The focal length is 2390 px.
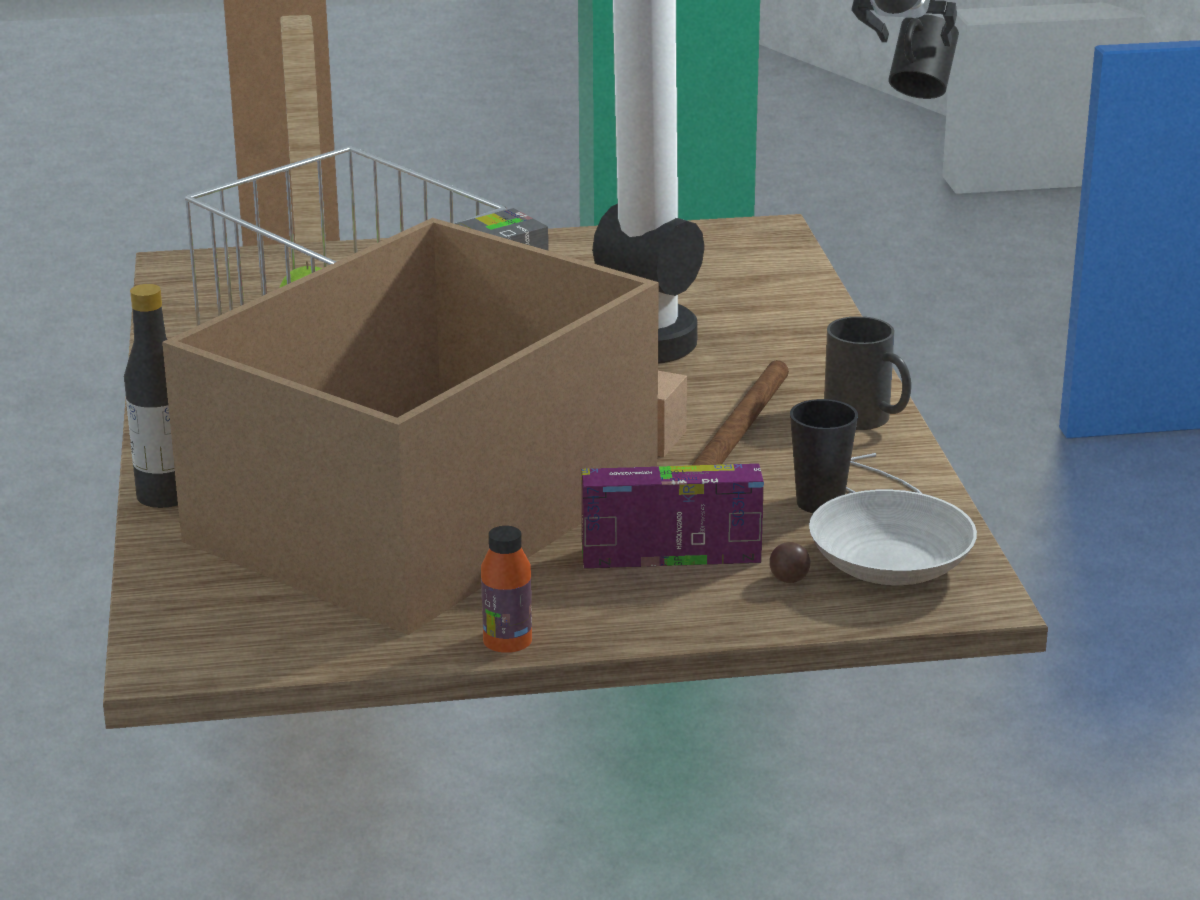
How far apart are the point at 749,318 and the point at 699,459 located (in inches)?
16.69

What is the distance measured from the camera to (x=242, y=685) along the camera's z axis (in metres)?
2.157

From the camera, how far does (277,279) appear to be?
9.801 feet

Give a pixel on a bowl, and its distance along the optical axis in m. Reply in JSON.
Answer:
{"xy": [892, 535], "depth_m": 2.385}

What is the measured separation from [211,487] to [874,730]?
1.495m

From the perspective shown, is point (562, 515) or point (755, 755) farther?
point (755, 755)

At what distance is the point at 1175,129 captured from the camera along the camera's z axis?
4.134m

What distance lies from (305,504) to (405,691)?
21.2cm

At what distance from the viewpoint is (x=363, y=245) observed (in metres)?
3.086

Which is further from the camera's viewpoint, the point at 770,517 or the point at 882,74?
the point at 882,74

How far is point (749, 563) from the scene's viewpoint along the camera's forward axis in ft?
7.708

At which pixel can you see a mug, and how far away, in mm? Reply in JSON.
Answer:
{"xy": [864, 369], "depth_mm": 2574}

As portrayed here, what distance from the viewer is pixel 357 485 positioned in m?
2.197

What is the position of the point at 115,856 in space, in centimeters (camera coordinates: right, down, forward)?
(-66.5, 55.8, 327.7)

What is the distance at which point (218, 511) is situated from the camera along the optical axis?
7.671ft

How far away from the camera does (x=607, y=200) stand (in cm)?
430.5

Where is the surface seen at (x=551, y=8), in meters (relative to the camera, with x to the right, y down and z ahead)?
(-0.138, -1.260, 6.812)

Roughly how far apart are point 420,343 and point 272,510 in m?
0.381

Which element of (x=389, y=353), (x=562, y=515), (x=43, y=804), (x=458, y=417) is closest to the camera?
(x=458, y=417)
